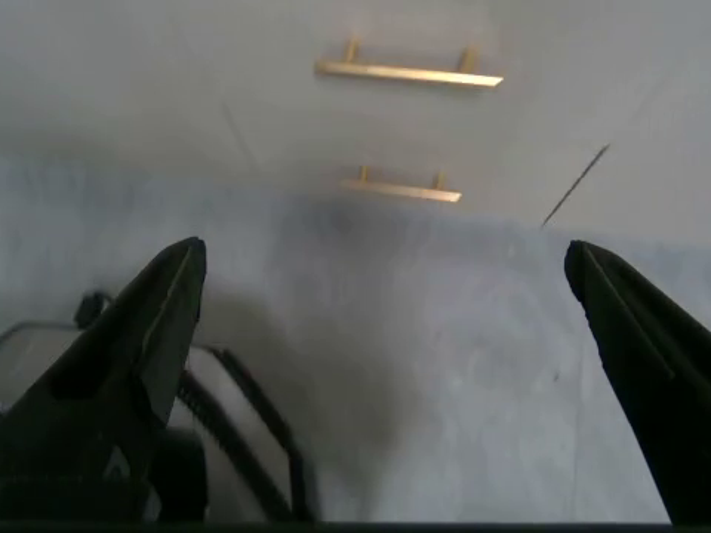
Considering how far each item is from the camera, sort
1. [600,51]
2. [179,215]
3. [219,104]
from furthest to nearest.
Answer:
1. [179,215]
2. [219,104]
3. [600,51]

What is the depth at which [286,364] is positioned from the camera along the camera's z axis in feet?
2.415

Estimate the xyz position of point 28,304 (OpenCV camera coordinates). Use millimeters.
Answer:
(-545, 63, 798)

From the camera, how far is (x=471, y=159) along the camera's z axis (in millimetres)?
529

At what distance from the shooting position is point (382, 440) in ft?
2.304

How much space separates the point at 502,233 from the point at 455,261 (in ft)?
0.284

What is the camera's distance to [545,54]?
365 mm

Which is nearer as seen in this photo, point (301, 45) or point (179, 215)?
point (301, 45)

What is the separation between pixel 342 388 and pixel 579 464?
34.4cm

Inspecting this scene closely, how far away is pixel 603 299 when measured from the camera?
4.59 inches

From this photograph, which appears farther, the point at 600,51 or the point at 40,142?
the point at 40,142

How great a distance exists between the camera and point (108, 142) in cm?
63.5

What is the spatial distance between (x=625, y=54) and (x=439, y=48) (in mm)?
136

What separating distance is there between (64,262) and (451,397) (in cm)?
66.9

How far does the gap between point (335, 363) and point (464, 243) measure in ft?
0.888

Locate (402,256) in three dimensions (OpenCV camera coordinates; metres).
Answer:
(0.072, -0.015, 0.756)

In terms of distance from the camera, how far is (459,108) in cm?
45.0

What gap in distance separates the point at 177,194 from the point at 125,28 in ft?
1.405

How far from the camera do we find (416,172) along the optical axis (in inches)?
22.78

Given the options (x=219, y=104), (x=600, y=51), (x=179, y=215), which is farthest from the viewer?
(x=179, y=215)

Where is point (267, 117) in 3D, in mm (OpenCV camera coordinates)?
(-94, -159, 515)

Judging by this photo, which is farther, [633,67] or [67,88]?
[67,88]

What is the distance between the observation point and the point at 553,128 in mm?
452
